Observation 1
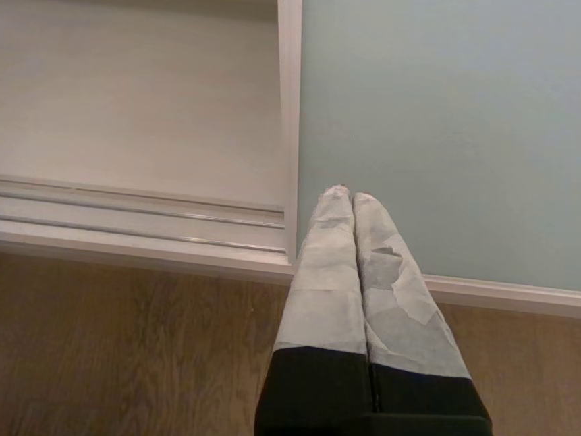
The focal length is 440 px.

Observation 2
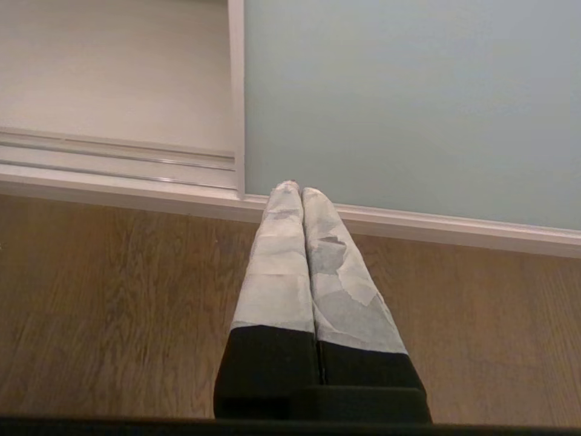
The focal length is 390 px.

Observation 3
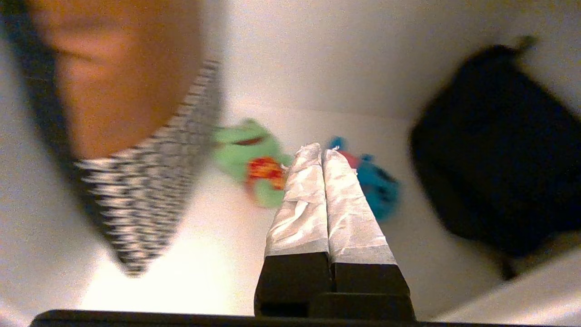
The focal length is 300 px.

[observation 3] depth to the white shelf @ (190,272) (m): 0.424
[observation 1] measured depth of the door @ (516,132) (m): 0.362
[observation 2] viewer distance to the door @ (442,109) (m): 0.491
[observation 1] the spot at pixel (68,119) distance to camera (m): 0.763
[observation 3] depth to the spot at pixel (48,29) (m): 0.192
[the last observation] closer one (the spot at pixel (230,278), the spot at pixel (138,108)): spot at pixel (138,108)
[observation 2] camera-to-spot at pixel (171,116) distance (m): 0.749
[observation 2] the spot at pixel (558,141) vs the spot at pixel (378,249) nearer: spot at pixel (558,141)
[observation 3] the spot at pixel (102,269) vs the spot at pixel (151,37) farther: spot at pixel (102,269)
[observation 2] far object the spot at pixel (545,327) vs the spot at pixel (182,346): spot at pixel (545,327)
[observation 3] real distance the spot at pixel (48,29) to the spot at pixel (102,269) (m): 0.323
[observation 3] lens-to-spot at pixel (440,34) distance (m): 0.634
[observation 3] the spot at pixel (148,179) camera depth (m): 0.321
